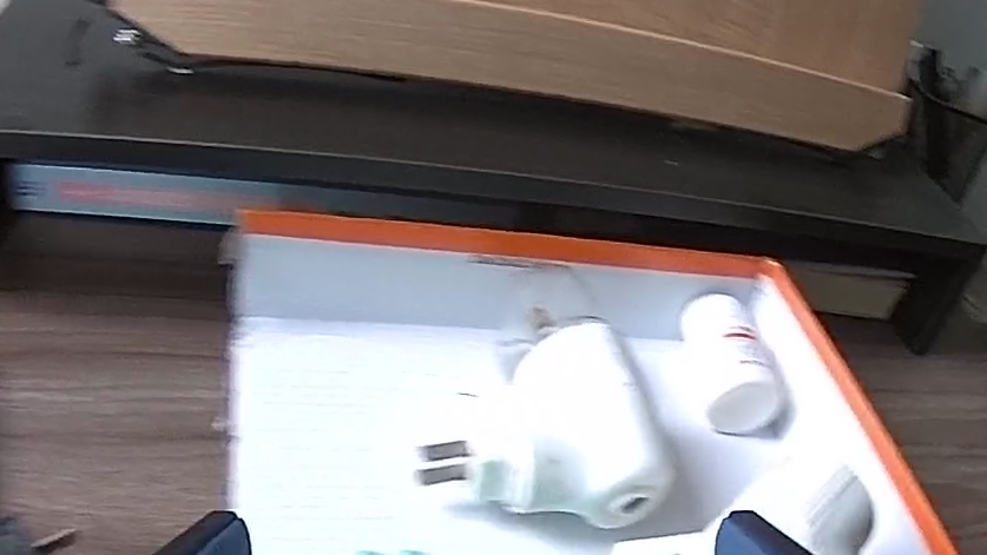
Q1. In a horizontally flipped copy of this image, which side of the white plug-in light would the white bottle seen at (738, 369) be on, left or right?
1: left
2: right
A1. 1

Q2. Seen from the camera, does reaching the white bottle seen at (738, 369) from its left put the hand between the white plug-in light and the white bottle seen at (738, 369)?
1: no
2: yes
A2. 2

